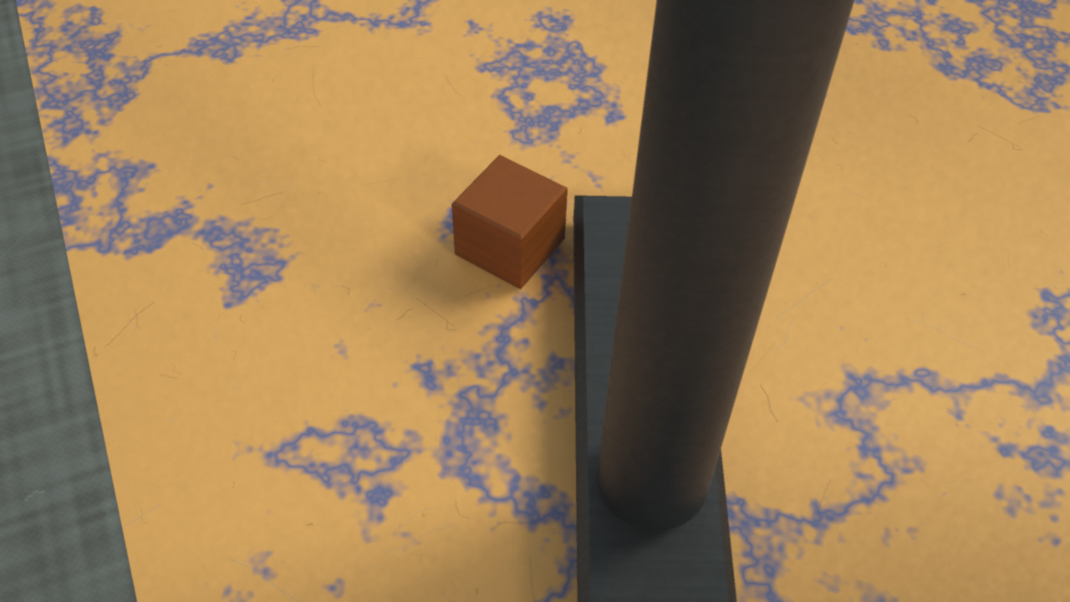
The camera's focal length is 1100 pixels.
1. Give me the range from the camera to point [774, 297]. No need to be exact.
about 27 cm
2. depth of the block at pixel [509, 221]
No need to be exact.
about 25 cm
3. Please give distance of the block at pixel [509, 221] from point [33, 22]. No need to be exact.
about 17 cm
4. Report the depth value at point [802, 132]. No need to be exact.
about 13 cm
